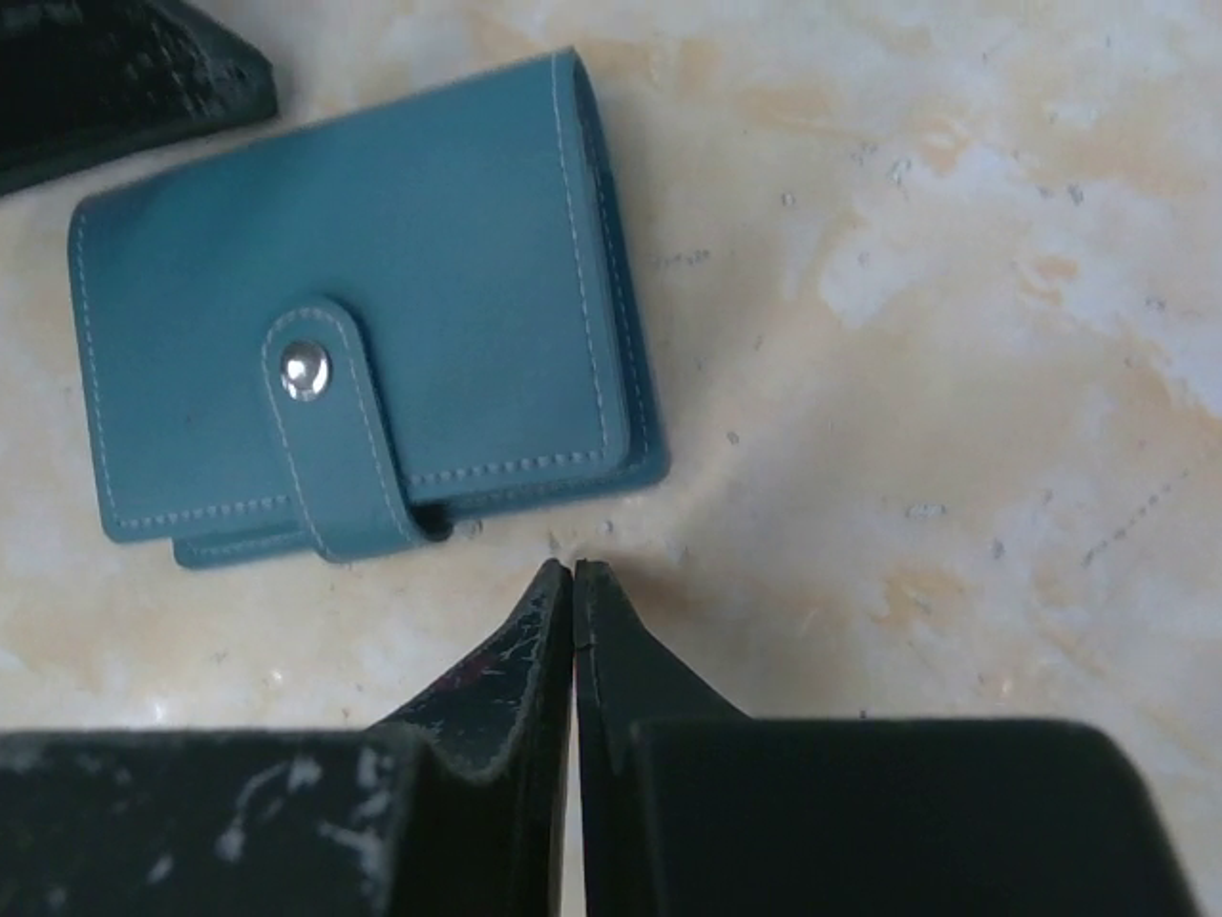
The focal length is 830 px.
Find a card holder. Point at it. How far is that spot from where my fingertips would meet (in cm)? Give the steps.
Where the fingertips would meet: pixel (578, 578), depth ≈ 14.9 cm
Card holder: pixel (359, 335), depth ≈ 14.1 cm
Ahead = object depth - fingertip depth = 14.1 - 14.9 = -0.8 cm
Right of the fingertips ≈ -3.7 cm
Down from the fingertips ≈ -4.2 cm
Total distance = sqrt(ahead^2 + right^2 + down^2) = sqrt((-0.8)^2 + (-3.7)^2 + (-4.2)^2) = 5.7 cm
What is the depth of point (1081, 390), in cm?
13.5
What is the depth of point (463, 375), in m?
0.14
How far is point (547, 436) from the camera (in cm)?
13.7
